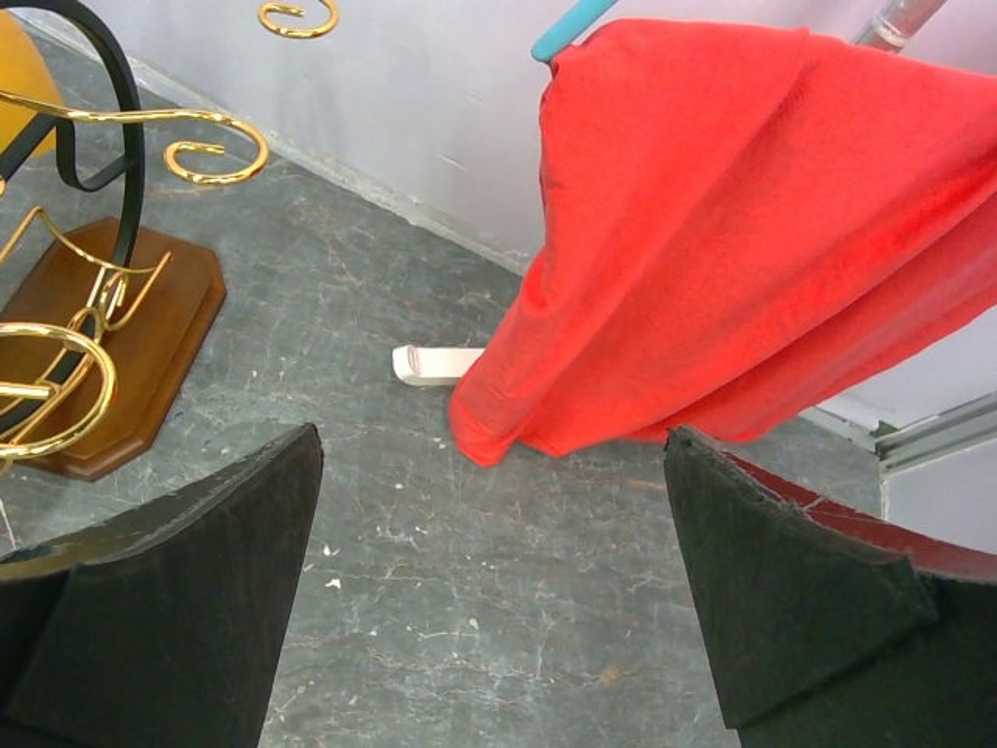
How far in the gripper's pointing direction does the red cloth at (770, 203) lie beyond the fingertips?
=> 17.8 cm
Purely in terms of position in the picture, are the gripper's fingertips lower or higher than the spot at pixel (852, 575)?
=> higher
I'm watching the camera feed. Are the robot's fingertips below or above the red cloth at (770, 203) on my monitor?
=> below
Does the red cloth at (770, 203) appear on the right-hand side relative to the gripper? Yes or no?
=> yes
